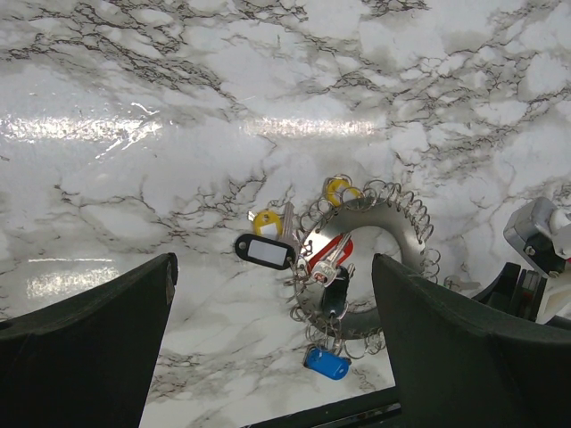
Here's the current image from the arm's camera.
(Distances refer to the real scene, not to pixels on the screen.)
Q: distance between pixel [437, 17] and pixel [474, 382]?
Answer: about 34.7 centimeters
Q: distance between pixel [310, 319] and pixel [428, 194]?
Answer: about 16.9 centimeters
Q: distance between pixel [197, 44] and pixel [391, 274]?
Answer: about 21.9 centimeters
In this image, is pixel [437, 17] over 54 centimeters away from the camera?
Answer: no
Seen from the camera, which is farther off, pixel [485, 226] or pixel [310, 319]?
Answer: pixel [485, 226]
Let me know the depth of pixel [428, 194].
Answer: about 34.7 centimeters
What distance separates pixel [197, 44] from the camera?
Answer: about 25.1 centimeters
